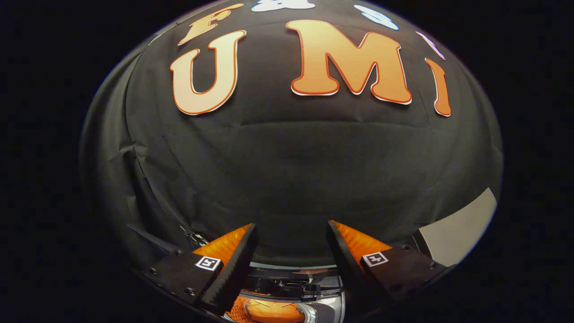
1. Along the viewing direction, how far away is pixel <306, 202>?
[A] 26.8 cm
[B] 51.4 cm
B
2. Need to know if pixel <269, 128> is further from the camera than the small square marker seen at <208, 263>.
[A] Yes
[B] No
A
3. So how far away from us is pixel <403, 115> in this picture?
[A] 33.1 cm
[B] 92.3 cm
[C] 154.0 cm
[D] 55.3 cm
A
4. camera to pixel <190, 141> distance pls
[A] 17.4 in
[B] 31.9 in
A
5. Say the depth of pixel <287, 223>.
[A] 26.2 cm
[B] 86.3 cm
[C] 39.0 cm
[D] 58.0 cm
D
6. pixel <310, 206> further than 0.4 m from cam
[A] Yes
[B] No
A
